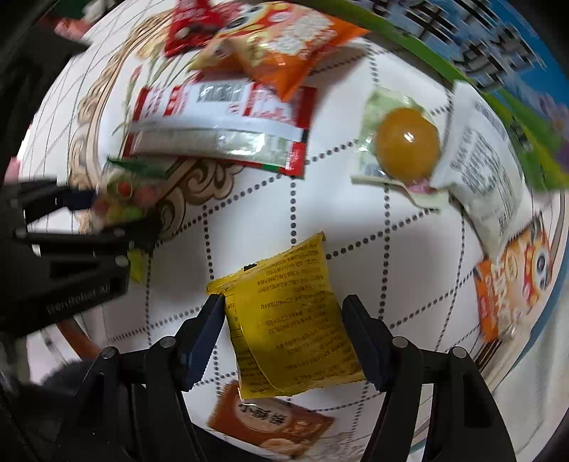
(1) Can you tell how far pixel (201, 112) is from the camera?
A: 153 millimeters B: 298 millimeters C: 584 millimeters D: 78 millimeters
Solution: A
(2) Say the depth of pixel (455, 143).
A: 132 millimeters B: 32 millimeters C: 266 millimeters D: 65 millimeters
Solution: A
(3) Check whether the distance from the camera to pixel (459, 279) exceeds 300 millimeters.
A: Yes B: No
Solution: B
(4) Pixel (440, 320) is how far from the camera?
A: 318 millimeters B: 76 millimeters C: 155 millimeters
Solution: C
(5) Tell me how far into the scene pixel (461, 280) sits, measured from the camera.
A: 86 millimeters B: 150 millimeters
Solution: B
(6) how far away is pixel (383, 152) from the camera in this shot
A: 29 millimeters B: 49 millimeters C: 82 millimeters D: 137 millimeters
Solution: D
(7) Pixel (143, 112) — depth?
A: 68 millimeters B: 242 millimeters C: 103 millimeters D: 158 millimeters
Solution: D
